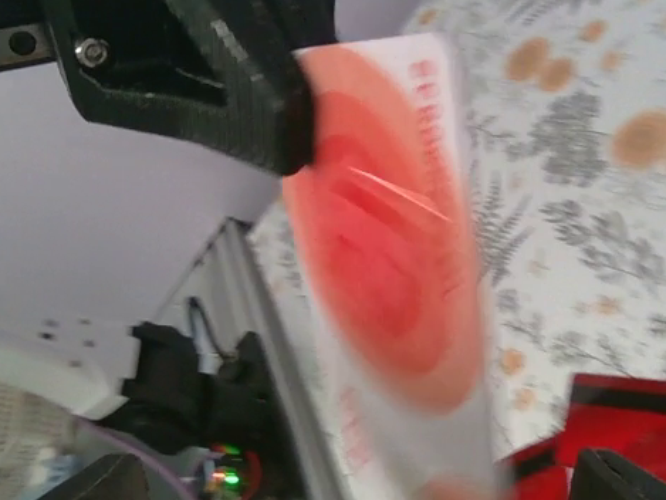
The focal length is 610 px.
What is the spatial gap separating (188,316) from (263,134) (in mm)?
707

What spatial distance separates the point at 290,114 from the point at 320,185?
0.042 feet

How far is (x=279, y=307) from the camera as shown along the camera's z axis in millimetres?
628

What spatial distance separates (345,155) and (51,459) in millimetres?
926

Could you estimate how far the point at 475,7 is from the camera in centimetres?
57.7

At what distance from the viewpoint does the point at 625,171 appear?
0.380 metres

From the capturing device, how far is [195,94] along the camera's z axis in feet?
0.351

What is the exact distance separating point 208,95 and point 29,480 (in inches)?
36.95

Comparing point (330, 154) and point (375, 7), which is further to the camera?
point (375, 7)

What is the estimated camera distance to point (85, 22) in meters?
0.121

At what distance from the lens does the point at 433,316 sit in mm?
79

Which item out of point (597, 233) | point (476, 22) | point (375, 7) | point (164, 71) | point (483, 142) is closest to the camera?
point (164, 71)

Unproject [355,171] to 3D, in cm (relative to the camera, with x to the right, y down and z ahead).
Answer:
(0.3, -1.1, 8.3)

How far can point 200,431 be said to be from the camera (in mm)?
499

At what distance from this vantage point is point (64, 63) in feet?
0.428

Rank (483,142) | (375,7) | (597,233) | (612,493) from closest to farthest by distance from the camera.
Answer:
(612,493) → (597,233) → (483,142) → (375,7)

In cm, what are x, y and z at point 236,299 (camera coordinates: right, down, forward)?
(-10.9, 5.6, 69.6)

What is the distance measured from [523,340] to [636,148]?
0.141 m

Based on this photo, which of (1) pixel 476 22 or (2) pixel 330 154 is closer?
(2) pixel 330 154

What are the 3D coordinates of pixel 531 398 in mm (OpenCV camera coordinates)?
(122, 91, 367)

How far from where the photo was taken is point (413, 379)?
0.090 metres

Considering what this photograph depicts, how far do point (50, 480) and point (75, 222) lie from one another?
0.375 meters

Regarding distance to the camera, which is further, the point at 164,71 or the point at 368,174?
the point at 164,71
